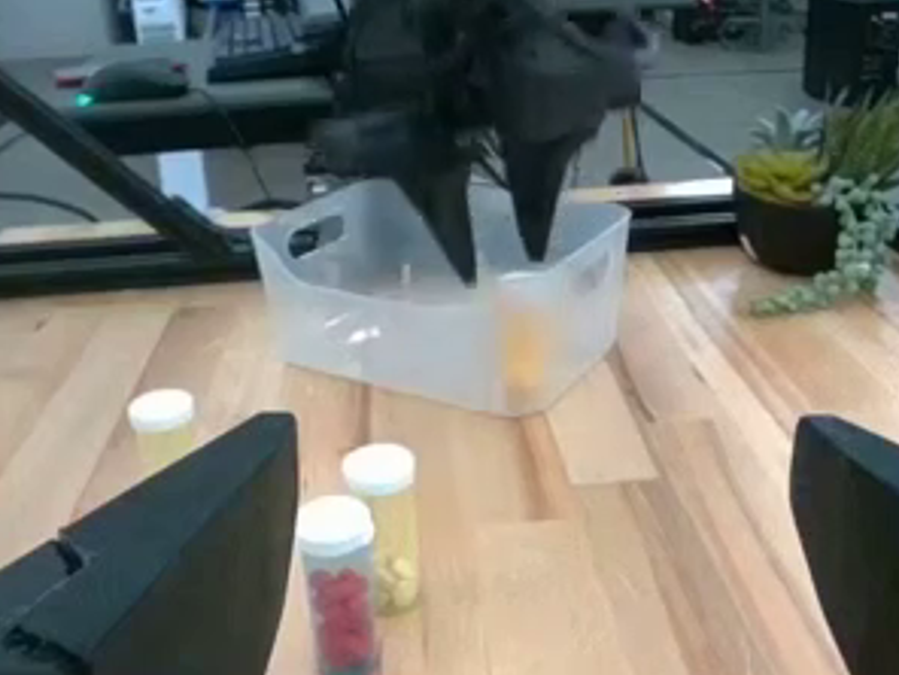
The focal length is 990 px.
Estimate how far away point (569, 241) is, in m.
0.607
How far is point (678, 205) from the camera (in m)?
0.797
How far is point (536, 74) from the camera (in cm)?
44.3
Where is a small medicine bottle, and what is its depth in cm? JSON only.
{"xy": [381, 469], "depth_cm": 37.2}
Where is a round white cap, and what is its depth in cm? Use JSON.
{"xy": [162, 408], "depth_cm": 42.1}
